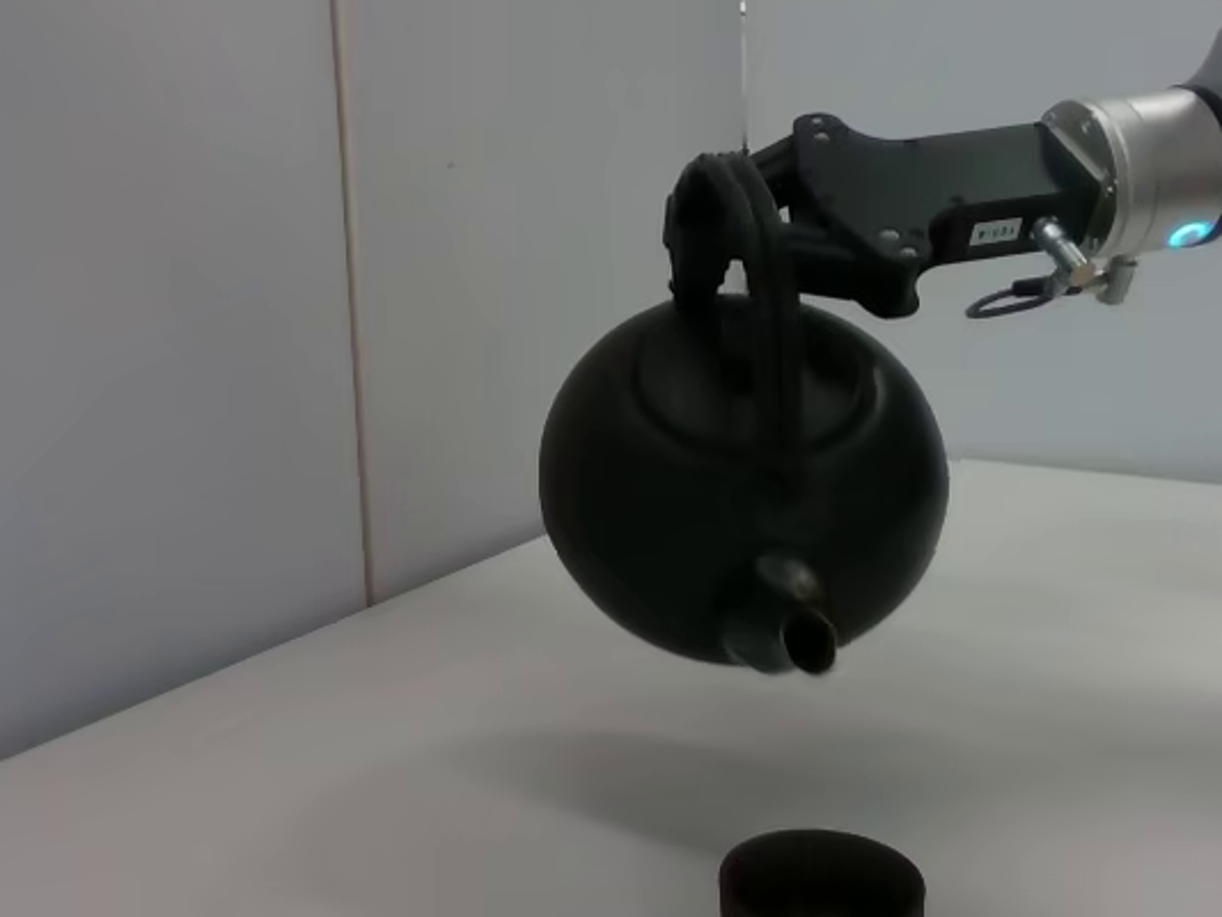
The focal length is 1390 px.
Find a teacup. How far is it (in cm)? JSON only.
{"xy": [819, 881], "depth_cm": 37.9}
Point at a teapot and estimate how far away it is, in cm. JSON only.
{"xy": [741, 505], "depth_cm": 37.6}
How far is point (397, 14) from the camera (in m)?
0.667
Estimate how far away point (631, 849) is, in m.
0.434
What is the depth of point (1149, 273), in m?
0.832
